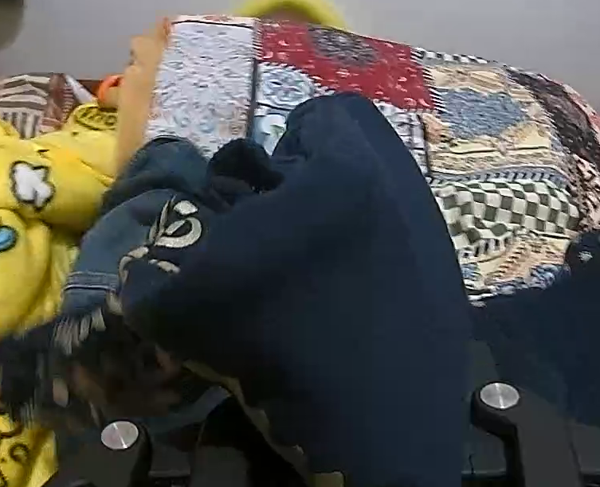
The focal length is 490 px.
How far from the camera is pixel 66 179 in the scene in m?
0.363

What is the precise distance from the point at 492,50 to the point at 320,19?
51.0 cm

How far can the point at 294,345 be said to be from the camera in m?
0.068

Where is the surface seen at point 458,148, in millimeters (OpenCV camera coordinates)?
(173, -103, 508)

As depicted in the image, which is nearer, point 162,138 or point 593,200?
point 162,138

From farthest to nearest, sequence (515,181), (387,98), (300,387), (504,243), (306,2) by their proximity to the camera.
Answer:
(306,2)
(387,98)
(515,181)
(504,243)
(300,387)

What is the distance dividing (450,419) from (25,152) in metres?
0.390

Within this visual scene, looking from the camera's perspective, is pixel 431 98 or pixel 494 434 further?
pixel 431 98

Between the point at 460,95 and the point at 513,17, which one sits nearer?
the point at 460,95

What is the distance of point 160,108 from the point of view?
0.435 m

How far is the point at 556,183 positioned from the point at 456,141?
0.417 ft

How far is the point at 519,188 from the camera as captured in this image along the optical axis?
0.442 metres

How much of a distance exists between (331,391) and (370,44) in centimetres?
64.8

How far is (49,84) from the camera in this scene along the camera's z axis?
2.465ft

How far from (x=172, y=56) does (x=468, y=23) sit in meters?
1.038

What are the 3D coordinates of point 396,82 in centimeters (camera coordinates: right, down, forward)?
(12.1, -20.6, 59.3)

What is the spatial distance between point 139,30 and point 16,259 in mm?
1161

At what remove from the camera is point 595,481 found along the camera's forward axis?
0.199ft

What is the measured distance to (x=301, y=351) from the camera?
68mm

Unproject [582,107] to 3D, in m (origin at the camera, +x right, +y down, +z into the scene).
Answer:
(0.449, -0.212, 0.667)

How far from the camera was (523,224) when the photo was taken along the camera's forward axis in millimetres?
424

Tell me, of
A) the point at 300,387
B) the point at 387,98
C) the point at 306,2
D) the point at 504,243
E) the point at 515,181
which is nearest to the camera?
the point at 300,387

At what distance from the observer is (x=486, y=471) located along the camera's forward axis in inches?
2.64
